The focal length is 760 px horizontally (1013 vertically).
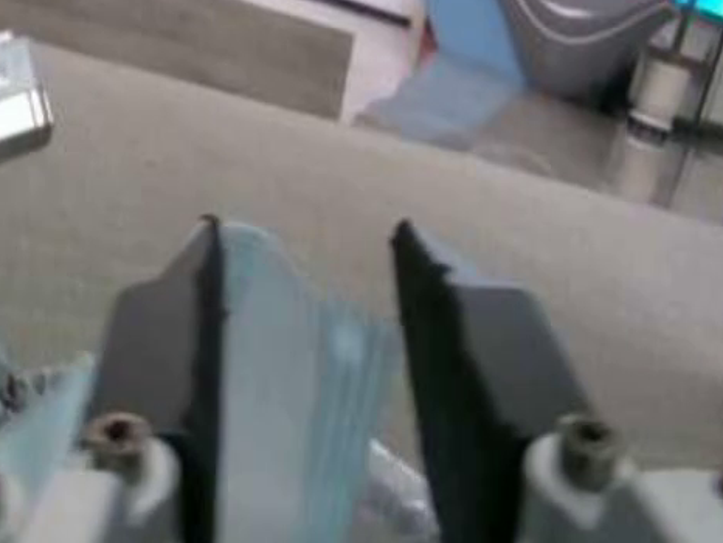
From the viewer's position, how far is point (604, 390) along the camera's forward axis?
1.582 m

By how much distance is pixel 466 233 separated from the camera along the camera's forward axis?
79.92 inches

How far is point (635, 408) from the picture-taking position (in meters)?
1.564

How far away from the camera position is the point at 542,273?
2011 millimetres

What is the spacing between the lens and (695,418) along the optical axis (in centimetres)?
162.3

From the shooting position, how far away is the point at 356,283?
1.438 m

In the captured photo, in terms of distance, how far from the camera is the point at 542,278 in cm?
198.4
